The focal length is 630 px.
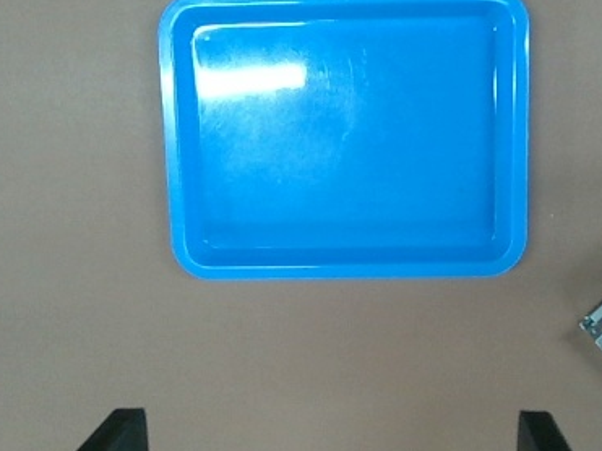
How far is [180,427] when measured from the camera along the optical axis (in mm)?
676

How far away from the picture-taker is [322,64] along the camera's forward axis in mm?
592

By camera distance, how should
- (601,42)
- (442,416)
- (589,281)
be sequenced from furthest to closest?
(442,416) → (589,281) → (601,42)

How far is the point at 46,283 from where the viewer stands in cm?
66.7

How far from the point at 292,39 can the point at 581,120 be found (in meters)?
0.28

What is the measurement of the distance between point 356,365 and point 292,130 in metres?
0.24

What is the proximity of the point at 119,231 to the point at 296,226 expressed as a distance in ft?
0.58

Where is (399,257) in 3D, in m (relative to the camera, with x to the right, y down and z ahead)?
(0.096, 0.031, 0.602)

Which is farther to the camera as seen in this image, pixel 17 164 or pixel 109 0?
pixel 17 164

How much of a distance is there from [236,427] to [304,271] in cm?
19.1

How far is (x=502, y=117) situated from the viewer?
0.57 metres

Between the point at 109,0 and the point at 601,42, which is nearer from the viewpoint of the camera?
the point at 601,42

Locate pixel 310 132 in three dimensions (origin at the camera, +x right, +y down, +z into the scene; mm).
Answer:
(10, -90, 605)

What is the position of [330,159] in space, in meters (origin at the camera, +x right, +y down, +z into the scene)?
(0.029, -0.063, 0.607)

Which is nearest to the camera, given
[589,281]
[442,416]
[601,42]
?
[601,42]

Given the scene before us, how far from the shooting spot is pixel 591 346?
0.60 m

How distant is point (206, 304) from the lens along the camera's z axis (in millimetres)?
649

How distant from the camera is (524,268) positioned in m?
0.60

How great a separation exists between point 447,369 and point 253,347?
19.7 cm

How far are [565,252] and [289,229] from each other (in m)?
0.27

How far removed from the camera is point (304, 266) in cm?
60.3

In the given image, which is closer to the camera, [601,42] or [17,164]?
[601,42]

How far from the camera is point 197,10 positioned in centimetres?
57.6
